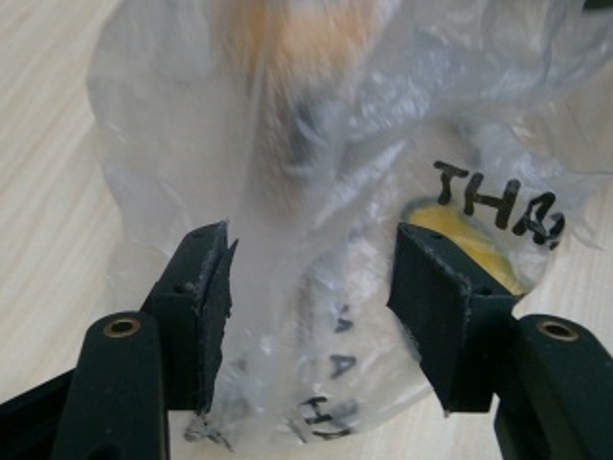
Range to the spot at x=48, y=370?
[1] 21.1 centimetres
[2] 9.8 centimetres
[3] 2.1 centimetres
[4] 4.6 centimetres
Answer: [1]
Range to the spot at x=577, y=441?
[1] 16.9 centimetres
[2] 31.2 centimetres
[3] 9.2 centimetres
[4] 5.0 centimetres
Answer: [4]
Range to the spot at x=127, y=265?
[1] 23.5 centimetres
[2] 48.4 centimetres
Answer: [1]
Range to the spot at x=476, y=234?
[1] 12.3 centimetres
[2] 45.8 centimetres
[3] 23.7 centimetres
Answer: [3]
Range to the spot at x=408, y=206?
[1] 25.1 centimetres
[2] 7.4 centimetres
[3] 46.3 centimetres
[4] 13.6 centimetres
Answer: [1]
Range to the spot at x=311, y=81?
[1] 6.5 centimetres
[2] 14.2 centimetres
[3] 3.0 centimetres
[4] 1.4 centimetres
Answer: [2]
